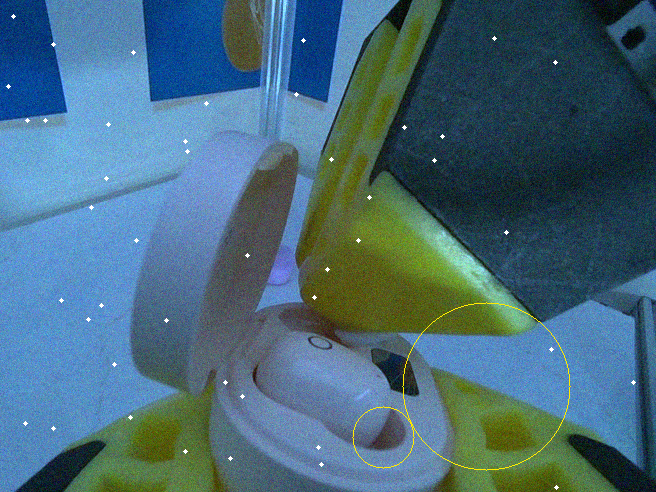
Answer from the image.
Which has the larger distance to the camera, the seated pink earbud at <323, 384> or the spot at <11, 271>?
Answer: The spot at <11, 271>.
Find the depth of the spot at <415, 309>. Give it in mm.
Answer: Around 66 mm.
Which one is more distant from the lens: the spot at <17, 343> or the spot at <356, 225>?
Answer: The spot at <17, 343>.
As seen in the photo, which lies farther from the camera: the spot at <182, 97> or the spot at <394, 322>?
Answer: The spot at <182, 97>.
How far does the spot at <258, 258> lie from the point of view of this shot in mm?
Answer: Around 89 mm.
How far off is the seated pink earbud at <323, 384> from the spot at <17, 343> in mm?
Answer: Around 425 mm.
